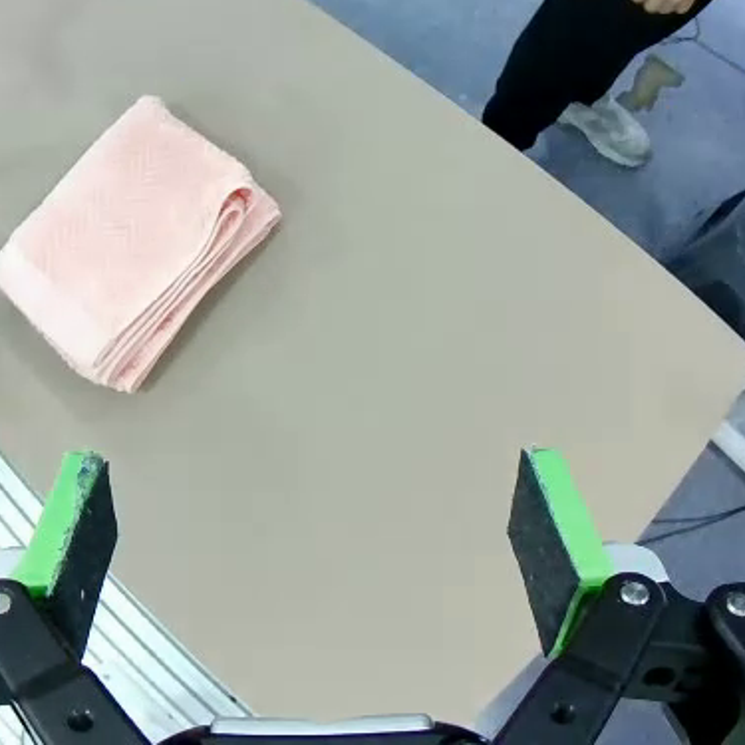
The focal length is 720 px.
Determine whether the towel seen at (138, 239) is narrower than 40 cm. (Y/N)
Y.
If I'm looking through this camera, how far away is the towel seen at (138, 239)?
27.1 in.
